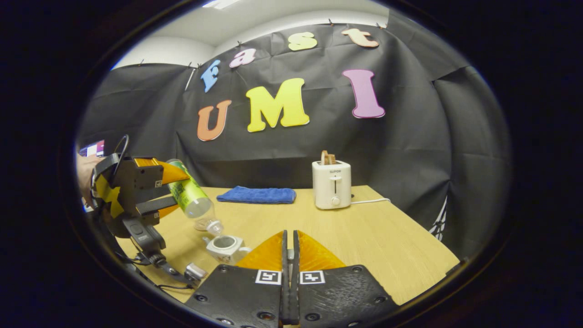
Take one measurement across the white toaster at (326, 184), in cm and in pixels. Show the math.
Actual size ≈ 12.4 cm
Endpoints: (313, 185), (351, 184)
Apparent size = √((351 - 313)² + (185 - 184)²) = 38 px
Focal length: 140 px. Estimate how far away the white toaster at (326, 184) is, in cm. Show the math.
Distance from the camera = focal length · actual size / apparent size = 140 · 12.4 / 38 = 45.7 cm
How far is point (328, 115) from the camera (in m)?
0.617
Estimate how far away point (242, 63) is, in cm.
75.5
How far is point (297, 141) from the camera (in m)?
0.682
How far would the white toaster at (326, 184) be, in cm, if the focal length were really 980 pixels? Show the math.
Distance from the camera = focal length · actual size / apparent size = 980 · 12.4 / 38 = 319.8 cm
